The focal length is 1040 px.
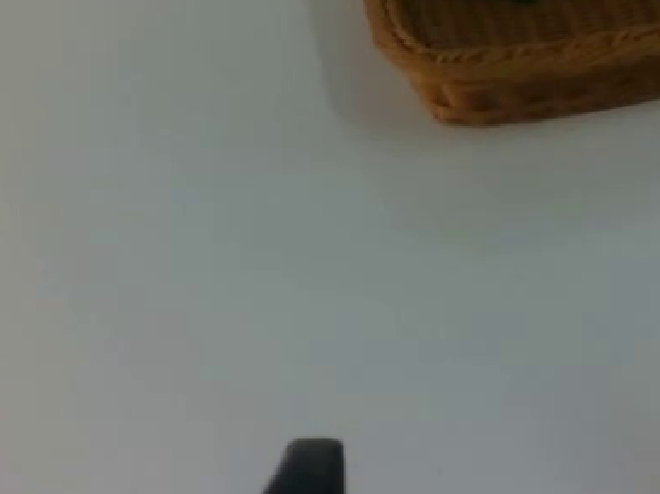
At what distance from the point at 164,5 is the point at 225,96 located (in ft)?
0.303

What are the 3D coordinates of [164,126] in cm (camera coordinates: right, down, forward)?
(-8.9, -6.5, 56.9)

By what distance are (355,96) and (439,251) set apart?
0.118 meters

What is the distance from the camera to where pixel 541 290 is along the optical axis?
48.1cm

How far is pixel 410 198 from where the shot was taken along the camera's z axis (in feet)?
1.717

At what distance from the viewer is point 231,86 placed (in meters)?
0.585

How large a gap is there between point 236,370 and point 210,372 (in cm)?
1.1

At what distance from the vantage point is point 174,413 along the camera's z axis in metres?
0.457

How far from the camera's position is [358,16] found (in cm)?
61.4

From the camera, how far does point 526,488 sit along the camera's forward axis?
422 millimetres

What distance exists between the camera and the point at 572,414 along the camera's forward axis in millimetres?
440

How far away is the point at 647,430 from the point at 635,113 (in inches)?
7.40

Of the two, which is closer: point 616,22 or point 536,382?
point 536,382

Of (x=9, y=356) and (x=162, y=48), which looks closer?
(x=9, y=356)

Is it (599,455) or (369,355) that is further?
(369,355)

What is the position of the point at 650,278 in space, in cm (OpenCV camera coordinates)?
(14.8, 1.5, 48.1)

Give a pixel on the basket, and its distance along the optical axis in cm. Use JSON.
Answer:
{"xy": [408, 48], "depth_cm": 49.2}

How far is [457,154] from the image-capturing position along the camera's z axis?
539 mm
